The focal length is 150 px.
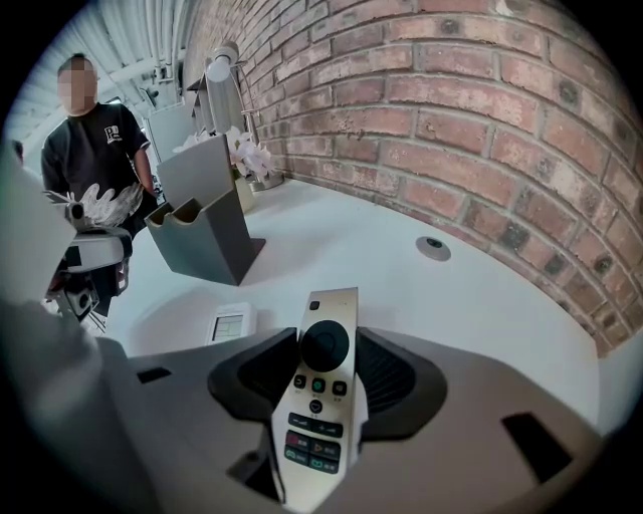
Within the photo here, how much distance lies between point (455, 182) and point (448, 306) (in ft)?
0.649

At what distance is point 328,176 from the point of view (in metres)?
0.388

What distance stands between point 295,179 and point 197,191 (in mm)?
388

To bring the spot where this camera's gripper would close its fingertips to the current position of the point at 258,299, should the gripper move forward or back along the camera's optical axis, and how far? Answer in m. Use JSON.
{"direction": "forward", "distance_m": 0.058}

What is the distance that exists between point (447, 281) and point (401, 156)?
0.227 m

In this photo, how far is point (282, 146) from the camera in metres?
0.446

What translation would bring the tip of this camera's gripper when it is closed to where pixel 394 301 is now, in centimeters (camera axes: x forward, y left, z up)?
(4.9, -8.2, 0.3)

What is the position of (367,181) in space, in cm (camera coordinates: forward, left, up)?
(31.4, -9.2, 16.7)

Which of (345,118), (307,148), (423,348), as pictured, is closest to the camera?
(423,348)

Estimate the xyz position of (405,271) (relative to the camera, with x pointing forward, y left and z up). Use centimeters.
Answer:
(18.5, -10.3, -2.1)

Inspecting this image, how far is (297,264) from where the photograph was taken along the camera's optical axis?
20.3 centimetres

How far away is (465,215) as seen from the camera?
0.663 ft

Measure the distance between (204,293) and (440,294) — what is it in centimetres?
30.1

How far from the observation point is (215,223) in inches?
5.30

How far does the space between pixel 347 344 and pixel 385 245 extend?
0.168m

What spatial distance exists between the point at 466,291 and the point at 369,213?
0.218m

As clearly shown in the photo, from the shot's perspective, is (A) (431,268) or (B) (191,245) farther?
(A) (431,268)

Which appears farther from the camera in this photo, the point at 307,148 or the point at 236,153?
the point at 307,148

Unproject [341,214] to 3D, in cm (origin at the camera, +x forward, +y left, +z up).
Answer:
(29.9, -3.0, 8.3)

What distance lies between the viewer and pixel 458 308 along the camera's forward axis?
0.458ft

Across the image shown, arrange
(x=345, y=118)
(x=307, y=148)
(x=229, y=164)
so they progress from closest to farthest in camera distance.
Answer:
(x=229, y=164), (x=345, y=118), (x=307, y=148)

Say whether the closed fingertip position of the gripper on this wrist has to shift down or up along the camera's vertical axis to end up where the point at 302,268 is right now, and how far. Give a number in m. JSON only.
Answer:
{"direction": "up", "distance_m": 0.036}

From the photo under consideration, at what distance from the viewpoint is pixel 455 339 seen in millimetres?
116

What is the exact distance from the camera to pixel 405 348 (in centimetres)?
6.6

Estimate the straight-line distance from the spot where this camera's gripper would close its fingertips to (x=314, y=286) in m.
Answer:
0.072

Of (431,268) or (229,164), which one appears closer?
(229,164)

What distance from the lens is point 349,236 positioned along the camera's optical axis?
0.244 metres
